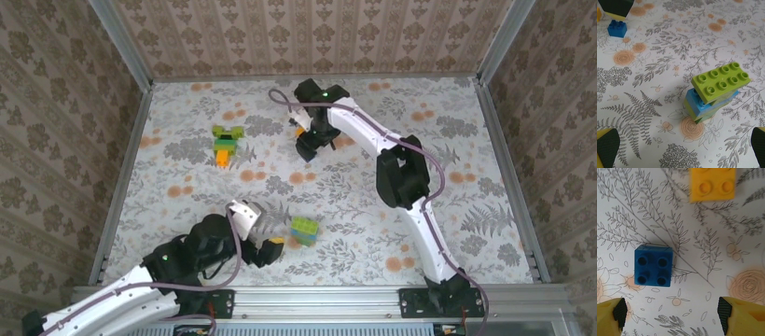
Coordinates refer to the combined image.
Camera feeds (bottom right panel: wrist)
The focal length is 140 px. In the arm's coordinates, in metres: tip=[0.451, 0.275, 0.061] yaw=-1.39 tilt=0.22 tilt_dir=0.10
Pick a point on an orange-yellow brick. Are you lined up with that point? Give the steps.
Orange-yellow brick: pixel (711, 183)
Spot straight below the gripper: (671, 286)
Error right in the picture ≈ 0.030 m
Error up in the picture ≈ 0.082 m
Picture right, in the arm's axes = (cos(yaw), sin(yaw)) = (cos(-1.39), sin(-1.39)) = (0.180, -0.984)
Picture up, in the arm's axes = (-sin(yaw), cos(yaw)) = (0.984, 0.180)
Move = error right × picture right + error up × picture up = 0.030 × (0.180, -0.984) + 0.082 × (0.984, 0.180) = (0.086, -0.015) m
Goal = tip + move = (0.451, 0.275) + (0.086, -0.015) = (0.537, 0.260) m
Distance to move = √(0.086² + (-0.015)²) = 0.087 m
Lined up (within 0.02 m)? 0.087 ≥ 0.02, so no
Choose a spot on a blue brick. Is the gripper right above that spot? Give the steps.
Blue brick: pixel (653, 265)
Spot straight below the gripper: (671, 286)
Error right in the picture ≈ -0.015 m
Error up in the picture ≈ 0.020 m
Picture right, in the arm's axes = (cos(yaw), sin(yaw)) = (cos(-1.39), sin(-1.39)) = (0.180, -0.984)
Picture up, in the arm's axes = (-sin(yaw), cos(yaw)) = (0.984, 0.180)
Move = error right × picture right + error up × picture up = -0.015 × (0.180, -0.984) + 0.020 × (0.984, 0.180) = (0.017, 0.018) m
Goal = tip + move = (0.451, 0.275) + (0.017, 0.018) = (0.468, 0.293) m
Distance to move = √(0.017² + 0.018²) = 0.025 m
Lined up (within 0.02 m)? 0.025 ≥ 0.02, so no
